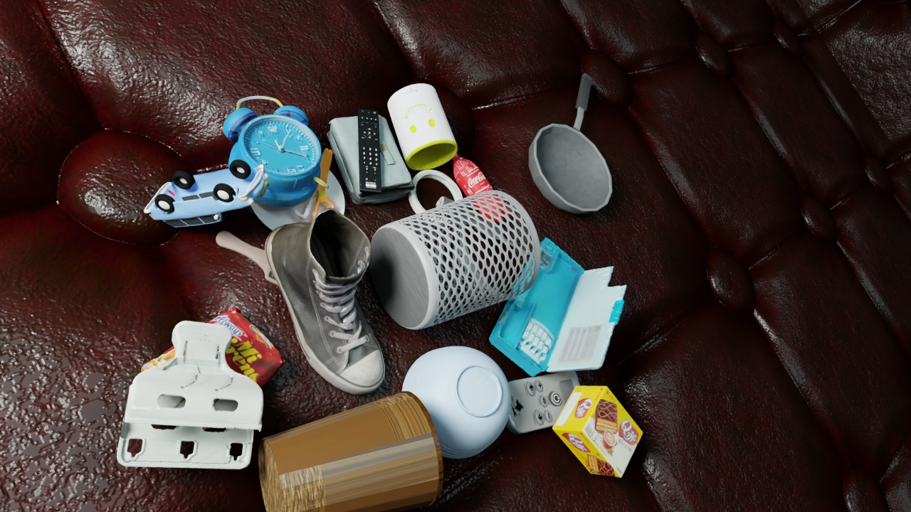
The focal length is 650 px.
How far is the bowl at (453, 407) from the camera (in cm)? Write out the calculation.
Edges: (431, 350), (490, 445)
Physical size across the view ≈ 14.6 cm
Size in pixels = √((490 - 431)² + (445 - 350)²) = 112 px
Depth = focal length × physical size / size in pixels = 650 × 14.6 / 112 = 84.7 cm
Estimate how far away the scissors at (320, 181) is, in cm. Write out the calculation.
Edges: (333, 152), (299, 218)
Physical size across the view ≈ 10.1 cm
Size in pixels = √((333 - 299)² + (218 - 152)²) = 74 px
Depth = focal length × physical size / size in pixels = 650 × 10.1 / 74 = 88.7 cm
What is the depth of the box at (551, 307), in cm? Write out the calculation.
Edges: (579, 265), (529, 375)
Physical size across the view ≈ 18.6 cm
Size in pixels = √((579 - 529)² + (375 - 265)²) = 121 px
Depth = focal length × physical size / size in pixels = 650 × 18.6 / 121 = 99.9 cm
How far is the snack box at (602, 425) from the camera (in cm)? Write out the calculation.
Edges: (569, 396), (628, 464)
Physical size across the view ≈ 12.9 cm
Size in pixels = √((628 - 569)² + (464 - 396)²) = 90 px
Depth = focal length × physical size / size in pixels = 650 × 12.9 / 90 = 93.2 cm
